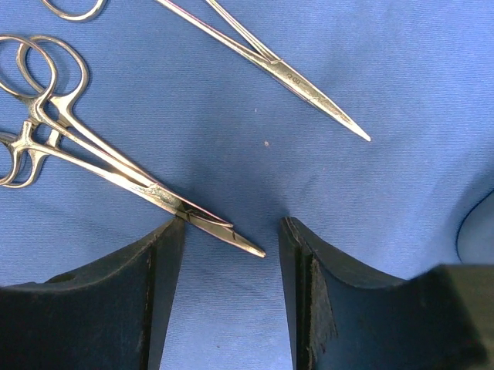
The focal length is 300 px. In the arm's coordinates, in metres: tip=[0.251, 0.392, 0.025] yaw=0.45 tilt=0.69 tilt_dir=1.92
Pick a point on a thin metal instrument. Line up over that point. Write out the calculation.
Thin metal instrument: pixel (265, 58)
Spot straight below the gripper: (231, 222)
Offset right in the image: about 0.015 m
Offset up in the image: about 0.075 m
Image right, in the arm's axes = (cos(yaw), sin(yaw)) = (cos(0.45), sin(0.45)) = (0.900, 0.435)
Image up, in the arm's axes = (-sin(yaw), cos(yaw)) = (-0.435, 0.900)
Move = offset right * image right + offset up * image up = 0.015 * (0.900, 0.435) + 0.075 * (-0.435, 0.900) = (-0.019, 0.074) m
New position = tip + move = (0.251, 0.392) + (-0.019, 0.074) = (0.232, 0.466) m
Length of the move = sqrt((-0.019)^2 + 0.074^2) = 0.076 m
Lined up already (within 0.02 m)? 0.076 >= 0.02, so no
